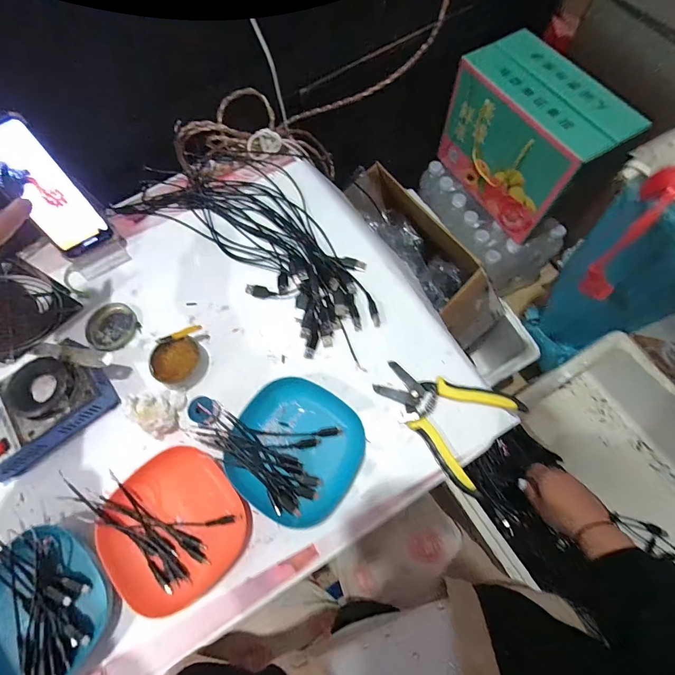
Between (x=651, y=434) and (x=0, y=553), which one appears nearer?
(x=0, y=553)

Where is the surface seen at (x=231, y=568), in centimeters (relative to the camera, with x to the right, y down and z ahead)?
(-10.9, 23.8, 36.2)

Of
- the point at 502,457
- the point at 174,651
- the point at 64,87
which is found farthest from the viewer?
the point at 502,457

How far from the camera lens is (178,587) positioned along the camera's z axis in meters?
0.354

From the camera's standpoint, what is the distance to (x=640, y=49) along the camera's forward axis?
58.4 centimetres

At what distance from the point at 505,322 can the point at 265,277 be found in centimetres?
54.0

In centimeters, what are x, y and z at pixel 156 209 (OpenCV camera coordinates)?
(-28.3, -20.0, 54.8)

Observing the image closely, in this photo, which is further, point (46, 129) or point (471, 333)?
point (471, 333)

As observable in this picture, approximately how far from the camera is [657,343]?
595 mm

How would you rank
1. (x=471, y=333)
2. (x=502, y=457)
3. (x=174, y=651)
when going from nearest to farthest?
(x=174, y=651) < (x=502, y=457) < (x=471, y=333)

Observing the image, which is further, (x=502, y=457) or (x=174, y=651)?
(x=502, y=457)

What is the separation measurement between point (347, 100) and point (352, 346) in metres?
0.439

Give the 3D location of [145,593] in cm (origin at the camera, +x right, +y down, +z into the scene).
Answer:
(-18.8, 25.1, 34.4)

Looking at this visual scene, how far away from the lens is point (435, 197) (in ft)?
3.003

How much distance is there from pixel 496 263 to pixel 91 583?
2.833 feet

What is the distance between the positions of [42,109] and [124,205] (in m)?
0.142

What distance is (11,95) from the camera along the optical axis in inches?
17.43

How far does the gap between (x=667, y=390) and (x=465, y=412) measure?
475 millimetres

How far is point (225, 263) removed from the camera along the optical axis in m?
0.504

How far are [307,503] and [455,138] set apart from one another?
2.698 feet

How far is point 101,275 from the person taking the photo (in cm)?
51.0

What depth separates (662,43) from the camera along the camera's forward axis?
54.4 cm

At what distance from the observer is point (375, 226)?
2.000 feet
